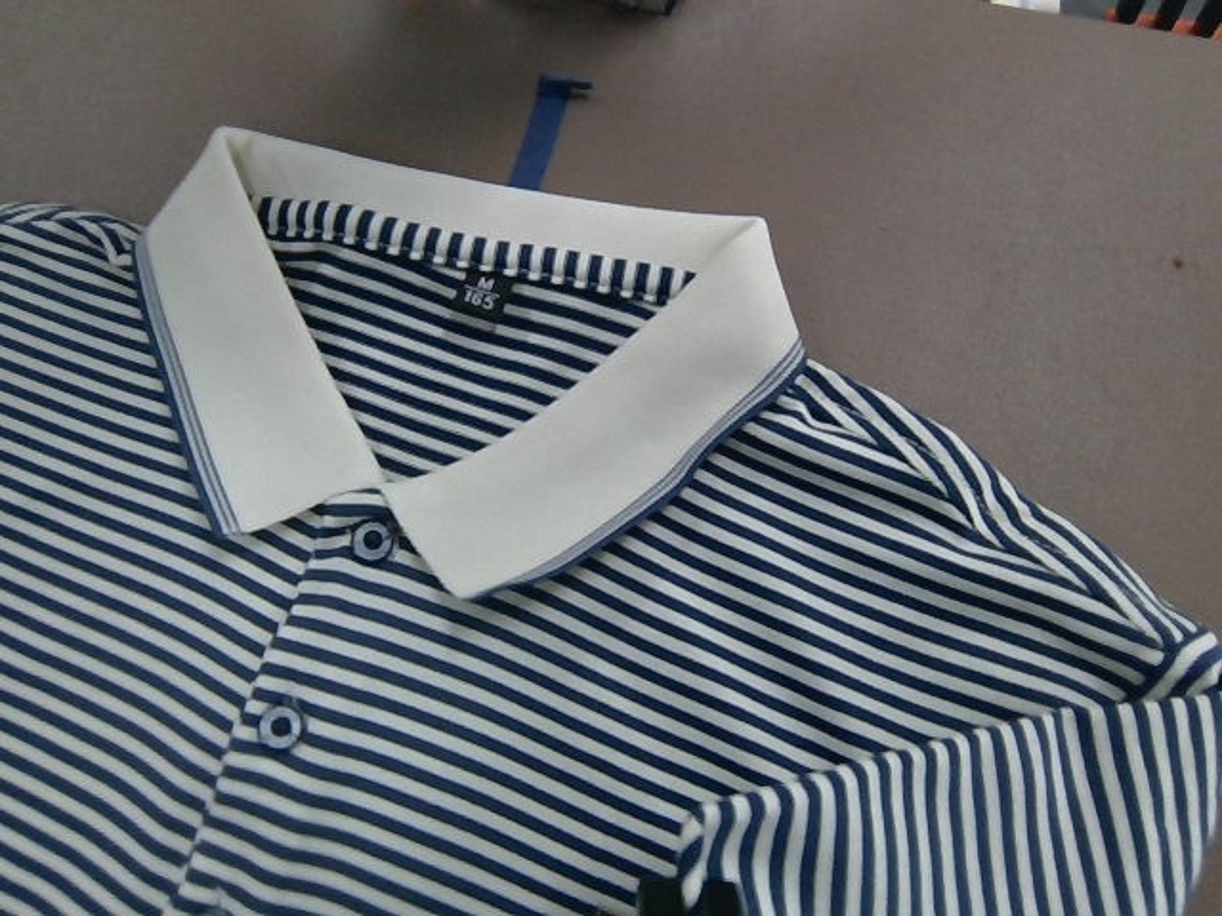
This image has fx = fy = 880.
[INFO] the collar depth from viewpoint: 23.9 centimeters.
